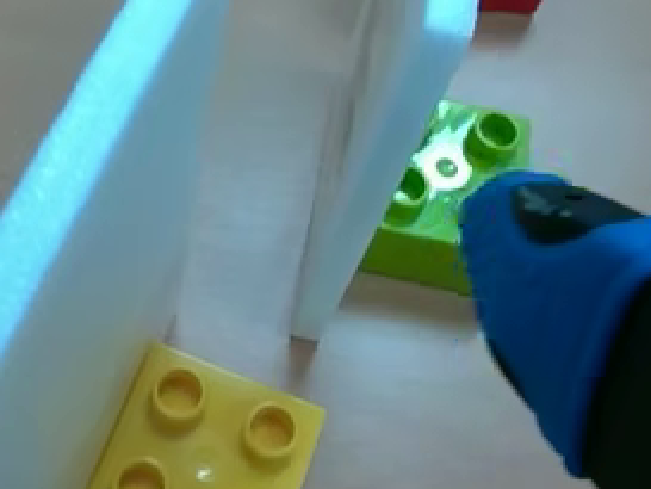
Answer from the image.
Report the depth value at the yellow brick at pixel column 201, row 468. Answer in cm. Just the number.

16.5

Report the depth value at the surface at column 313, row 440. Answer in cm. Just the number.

17.1

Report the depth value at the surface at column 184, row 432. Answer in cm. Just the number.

16.7

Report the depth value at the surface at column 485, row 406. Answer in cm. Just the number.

19.2

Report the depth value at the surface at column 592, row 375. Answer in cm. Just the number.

10.1

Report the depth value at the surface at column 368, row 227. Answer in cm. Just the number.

15.0

